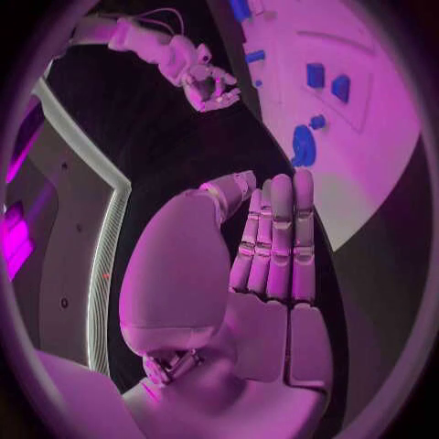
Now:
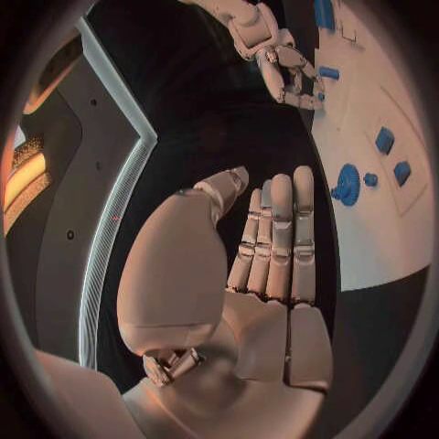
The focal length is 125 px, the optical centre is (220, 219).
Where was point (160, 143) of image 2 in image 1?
[134, 189]
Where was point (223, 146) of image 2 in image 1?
[192, 171]
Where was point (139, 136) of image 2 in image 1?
[113, 188]
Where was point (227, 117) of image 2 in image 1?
[190, 143]
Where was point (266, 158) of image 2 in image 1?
[233, 167]
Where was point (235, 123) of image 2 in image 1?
[198, 145]
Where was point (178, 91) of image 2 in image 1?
[141, 134]
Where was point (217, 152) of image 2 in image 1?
[187, 179]
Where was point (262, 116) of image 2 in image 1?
[222, 130]
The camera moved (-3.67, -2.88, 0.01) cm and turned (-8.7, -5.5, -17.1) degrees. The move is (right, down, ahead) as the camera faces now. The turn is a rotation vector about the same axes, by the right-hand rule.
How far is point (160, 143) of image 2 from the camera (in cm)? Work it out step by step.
Same point in image 1: (134, 189)
Lens distortion: too large to triangulate
Depth ≈ 123.6 cm
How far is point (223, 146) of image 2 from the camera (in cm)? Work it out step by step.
Same point in image 1: (192, 171)
Lens distortion: too large to triangulate
Depth ≈ 80.4 cm
